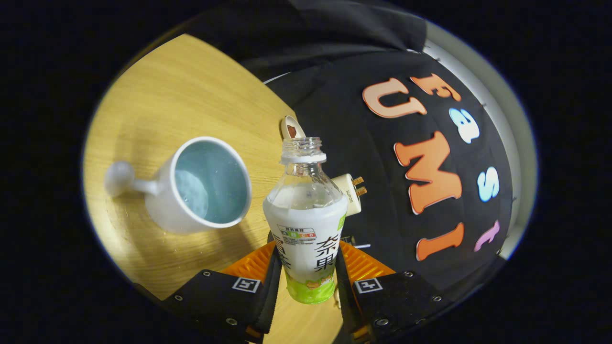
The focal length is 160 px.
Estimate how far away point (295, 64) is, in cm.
68.9
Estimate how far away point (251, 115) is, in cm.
37.1
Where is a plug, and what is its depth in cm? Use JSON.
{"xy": [351, 191], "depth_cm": 37.1}
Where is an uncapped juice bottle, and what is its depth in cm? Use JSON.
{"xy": [306, 224], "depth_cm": 8.1}
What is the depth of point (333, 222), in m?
0.087
